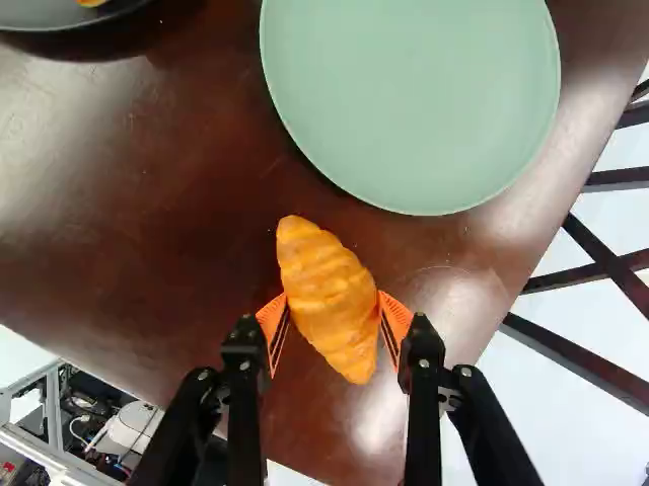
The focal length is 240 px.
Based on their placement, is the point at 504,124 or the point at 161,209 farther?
the point at 504,124

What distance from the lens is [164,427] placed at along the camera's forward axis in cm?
9.4

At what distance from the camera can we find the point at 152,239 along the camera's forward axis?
185 millimetres

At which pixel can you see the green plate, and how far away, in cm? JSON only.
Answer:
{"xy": [416, 102], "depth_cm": 20.2}

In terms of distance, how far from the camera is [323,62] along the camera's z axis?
0.616 ft

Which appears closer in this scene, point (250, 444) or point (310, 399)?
point (250, 444)

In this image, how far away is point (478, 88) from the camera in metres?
0.21

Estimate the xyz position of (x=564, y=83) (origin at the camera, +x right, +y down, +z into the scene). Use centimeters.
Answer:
(22.3, -16.5, 22.6)

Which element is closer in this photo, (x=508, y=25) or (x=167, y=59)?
(x=167, y=59)

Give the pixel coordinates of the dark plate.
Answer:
(61,14)

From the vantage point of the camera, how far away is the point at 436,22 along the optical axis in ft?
0.65

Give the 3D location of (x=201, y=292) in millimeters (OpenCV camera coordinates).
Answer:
(-106, 31, 193)

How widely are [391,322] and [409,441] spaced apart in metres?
0.07

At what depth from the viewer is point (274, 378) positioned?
0.21m

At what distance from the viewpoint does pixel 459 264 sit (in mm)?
224

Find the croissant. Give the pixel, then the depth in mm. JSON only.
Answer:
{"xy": [314, 263], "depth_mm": 168}

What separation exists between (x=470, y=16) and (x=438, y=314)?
260mm

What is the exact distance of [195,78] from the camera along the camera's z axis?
0.18 metres

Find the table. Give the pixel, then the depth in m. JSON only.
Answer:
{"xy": [173, 192], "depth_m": 0.185}

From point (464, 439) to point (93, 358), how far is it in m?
0.26

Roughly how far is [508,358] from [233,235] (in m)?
1.37
